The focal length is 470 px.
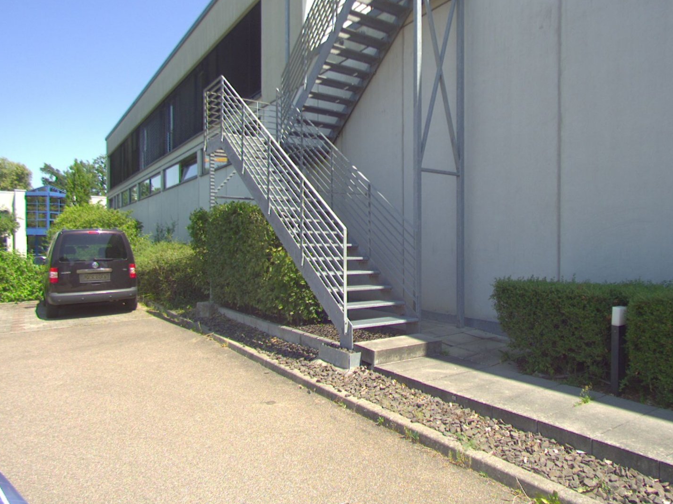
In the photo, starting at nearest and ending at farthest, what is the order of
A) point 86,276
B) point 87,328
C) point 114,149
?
point 87,328 < point 86,276 < point 114,149

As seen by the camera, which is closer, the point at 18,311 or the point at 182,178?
the point at 18,311

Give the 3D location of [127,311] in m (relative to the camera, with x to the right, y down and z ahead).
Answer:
(-4.67, 1.31, 10.96)

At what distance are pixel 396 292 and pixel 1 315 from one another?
10044 millimetres

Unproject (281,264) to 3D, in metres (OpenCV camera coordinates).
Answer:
(-0.75, 0.17, 6.67)

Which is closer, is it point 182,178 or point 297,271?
point 297,271

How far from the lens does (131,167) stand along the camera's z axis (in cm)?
2935

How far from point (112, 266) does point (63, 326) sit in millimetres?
1533

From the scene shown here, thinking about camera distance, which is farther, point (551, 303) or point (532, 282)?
point (532, 282)

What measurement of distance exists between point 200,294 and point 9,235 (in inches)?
1979

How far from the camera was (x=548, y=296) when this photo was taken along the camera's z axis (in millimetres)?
4248

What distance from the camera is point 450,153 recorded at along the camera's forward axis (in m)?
6.90

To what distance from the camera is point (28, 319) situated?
10550mm

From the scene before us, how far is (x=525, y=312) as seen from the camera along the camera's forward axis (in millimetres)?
4454

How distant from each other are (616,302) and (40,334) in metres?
8.98

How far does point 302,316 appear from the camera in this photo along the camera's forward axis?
6.86m

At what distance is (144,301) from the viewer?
41.1 ft

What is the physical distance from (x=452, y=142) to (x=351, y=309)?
8.95 feet

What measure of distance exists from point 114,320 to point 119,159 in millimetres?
25453

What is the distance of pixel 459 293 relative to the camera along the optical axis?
650cm

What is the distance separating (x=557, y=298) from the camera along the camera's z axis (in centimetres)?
418

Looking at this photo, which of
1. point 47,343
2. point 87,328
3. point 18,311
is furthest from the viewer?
point 18,311

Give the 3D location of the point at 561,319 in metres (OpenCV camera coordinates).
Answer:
(2.04, 0.59, 4.16)
